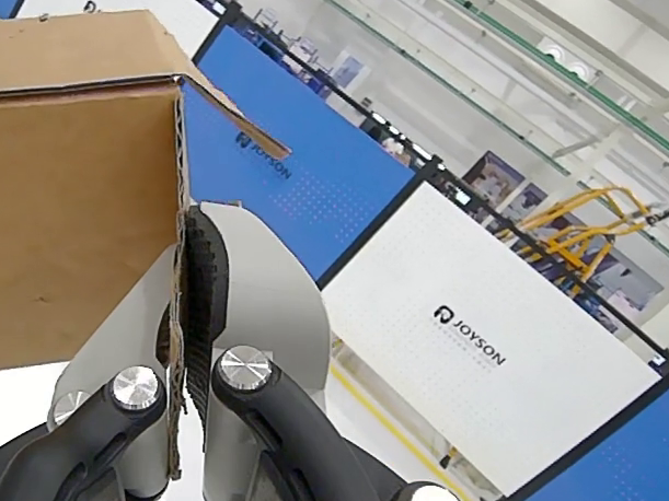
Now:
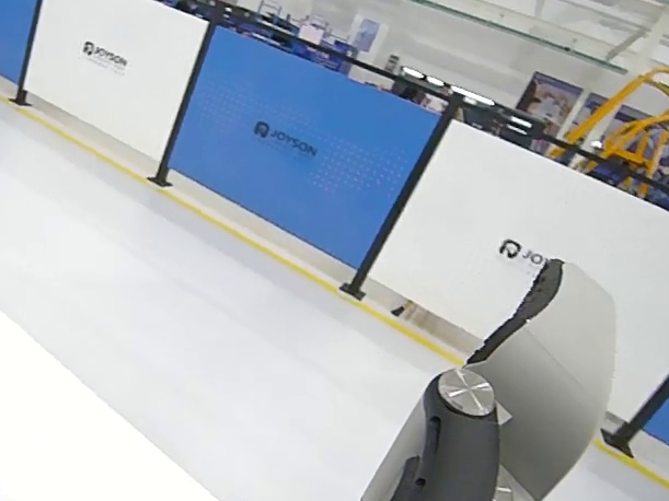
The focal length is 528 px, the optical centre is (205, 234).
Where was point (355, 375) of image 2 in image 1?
hidden
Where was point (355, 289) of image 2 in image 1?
hidden
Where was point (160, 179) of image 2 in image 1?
hidden
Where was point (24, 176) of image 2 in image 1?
out of view
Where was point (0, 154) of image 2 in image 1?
out of view
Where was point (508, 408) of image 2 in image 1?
moved
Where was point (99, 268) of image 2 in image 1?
hidden
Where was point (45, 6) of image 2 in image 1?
out of view
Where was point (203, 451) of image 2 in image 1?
hidden
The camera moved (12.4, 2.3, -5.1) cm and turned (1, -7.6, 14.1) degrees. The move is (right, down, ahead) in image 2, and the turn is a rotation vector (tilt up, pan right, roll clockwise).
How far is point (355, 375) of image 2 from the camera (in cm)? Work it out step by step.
Same point in image 1: hidden, so can't triangulate
Depth by eye ≈ 207.6 cm
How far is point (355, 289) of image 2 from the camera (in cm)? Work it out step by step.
Same point in image 1: hidden, so can't triangulate
Depth by eye ≈ 282.8 cm
